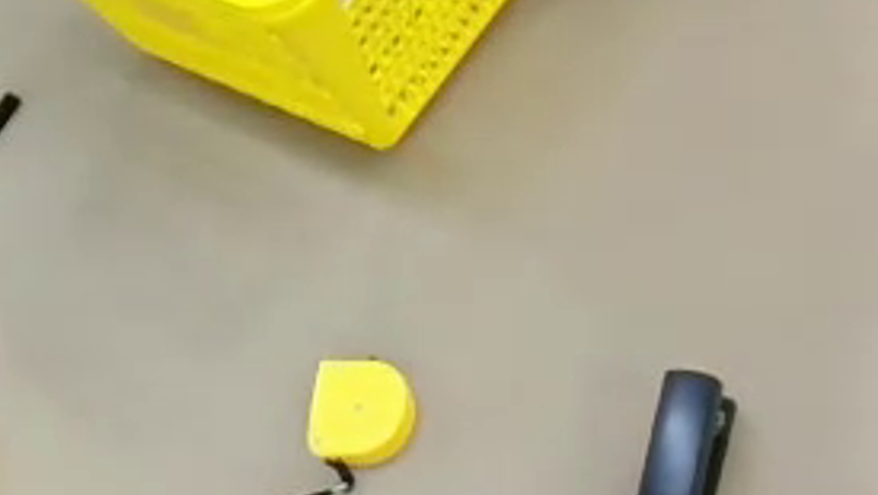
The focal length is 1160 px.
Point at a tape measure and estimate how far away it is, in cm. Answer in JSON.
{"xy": [359, 410], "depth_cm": 64.1}
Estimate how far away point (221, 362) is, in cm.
72.7
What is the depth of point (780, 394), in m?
0.57
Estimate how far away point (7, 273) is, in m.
0.85
